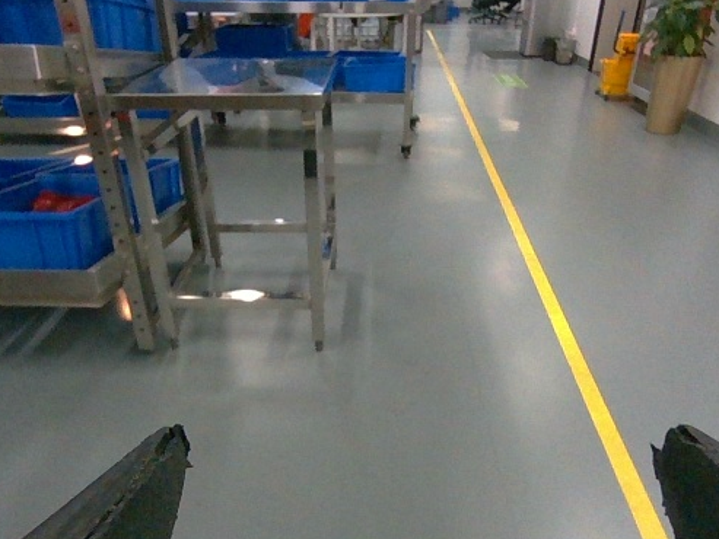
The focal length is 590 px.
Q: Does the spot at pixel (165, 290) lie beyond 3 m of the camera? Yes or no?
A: no
